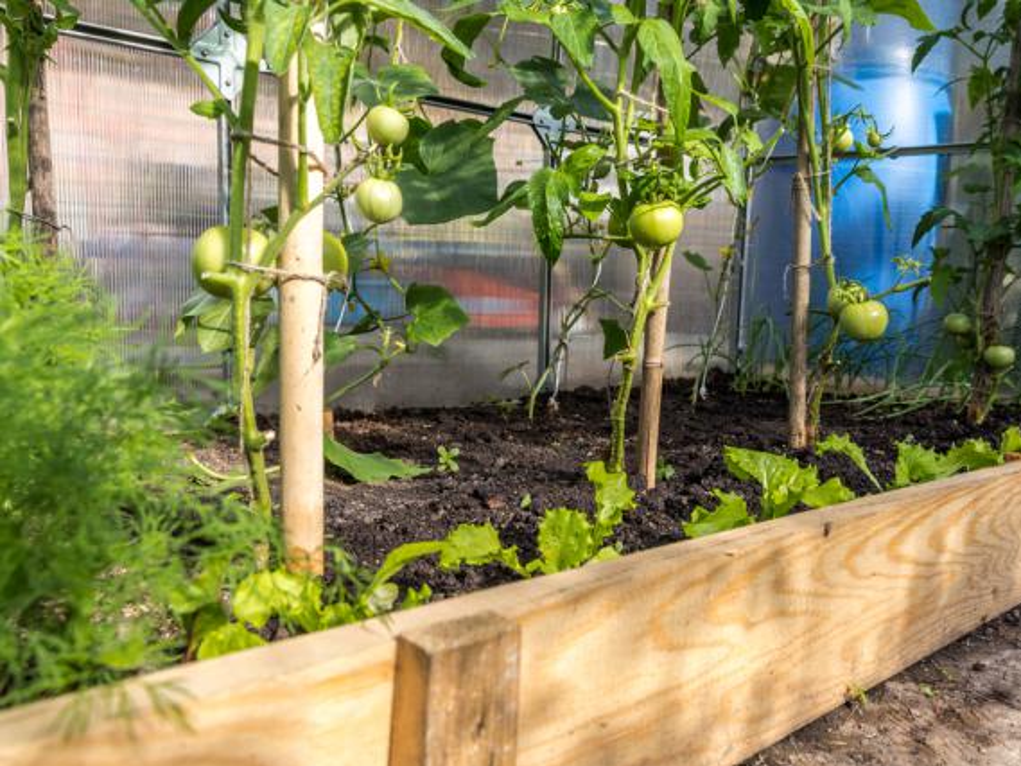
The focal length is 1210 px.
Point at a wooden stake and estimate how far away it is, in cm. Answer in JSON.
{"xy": [300, 341], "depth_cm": 99.1}
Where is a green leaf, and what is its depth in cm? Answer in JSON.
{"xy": [670, 70], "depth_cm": 115.3}
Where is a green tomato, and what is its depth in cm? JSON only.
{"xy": [219, 259], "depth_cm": 98.3}
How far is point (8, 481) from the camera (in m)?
0.794
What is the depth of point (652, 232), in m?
1.261
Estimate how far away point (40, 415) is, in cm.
79.7
